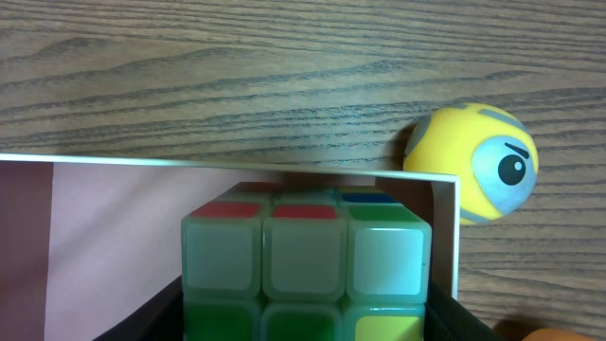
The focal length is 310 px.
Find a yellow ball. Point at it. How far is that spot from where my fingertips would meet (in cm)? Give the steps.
Where the fingertips would meet: pixel (299, 282), depth ≈ 9.5 cm
Yellow ball: pixel (470, 142), depth ≈ 12.6 cm
Forward = object depth − fingertip depth = 12.6 − 9.5 = 3.1 cm
Right of the fingertips ≈ 7.0 cm
Down from the fingertips ≈ -4.6 cm
Distance = √(forward² + right² + down²) = √(3.1² + 7.0² + (-4.6)²) = 8.9 cm
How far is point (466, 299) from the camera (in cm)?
18.0
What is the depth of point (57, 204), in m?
0.18
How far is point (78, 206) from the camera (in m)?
0.18
